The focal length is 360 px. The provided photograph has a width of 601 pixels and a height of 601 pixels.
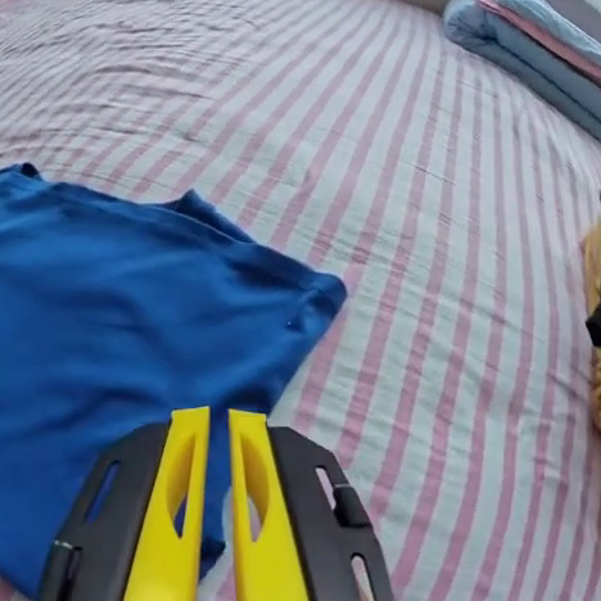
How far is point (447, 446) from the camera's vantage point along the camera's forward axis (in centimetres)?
24.1

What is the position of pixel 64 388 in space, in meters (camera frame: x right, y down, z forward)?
(-0.161, 0.052, 0.206)

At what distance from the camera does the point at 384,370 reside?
26.3 centimetres

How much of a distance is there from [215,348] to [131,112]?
334mm

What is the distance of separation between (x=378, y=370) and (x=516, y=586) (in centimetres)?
20.1

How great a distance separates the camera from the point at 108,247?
0.271 m

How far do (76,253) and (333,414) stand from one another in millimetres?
241

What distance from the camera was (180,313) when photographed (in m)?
0.249

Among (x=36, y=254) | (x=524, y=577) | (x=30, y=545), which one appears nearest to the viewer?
(x=30, y=545)

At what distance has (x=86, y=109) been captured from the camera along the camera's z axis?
1.278 ft

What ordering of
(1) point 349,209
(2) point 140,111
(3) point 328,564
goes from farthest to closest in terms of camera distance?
1. (2) point 140,111
2. (1) point 349,209
3. (3) point 328,564

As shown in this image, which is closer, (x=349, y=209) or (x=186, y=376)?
(x=186, y=376)

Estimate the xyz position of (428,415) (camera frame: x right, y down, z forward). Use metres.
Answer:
(0.097, 0.078, 0.251)

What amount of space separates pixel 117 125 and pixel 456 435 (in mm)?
458

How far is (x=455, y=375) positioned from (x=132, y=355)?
24.5cm

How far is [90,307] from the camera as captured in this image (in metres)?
0.240

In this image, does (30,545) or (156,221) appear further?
(156,221)

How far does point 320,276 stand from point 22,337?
234 mm

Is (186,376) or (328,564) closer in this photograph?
(328,564)

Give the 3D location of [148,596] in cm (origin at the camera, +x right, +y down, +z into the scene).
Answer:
(-2.6, 5.2, 4.5)

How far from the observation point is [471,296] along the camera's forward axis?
0.323m

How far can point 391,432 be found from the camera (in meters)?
0.238

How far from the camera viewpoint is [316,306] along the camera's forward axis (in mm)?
268
